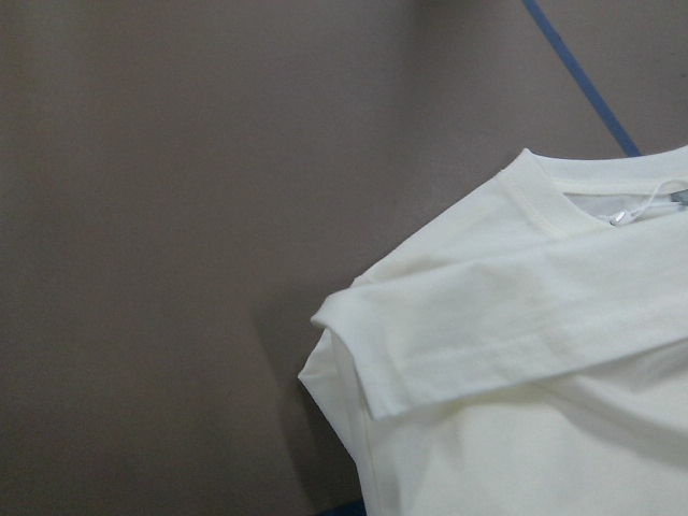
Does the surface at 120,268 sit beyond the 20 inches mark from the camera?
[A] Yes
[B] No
[B]
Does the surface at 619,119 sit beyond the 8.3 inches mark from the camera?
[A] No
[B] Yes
[B]
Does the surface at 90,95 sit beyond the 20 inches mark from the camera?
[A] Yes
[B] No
[B]
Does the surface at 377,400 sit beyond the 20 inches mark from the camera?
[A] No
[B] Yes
[A]
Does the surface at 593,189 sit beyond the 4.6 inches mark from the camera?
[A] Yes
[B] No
[A]
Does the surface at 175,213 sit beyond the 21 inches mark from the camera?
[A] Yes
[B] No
[B]
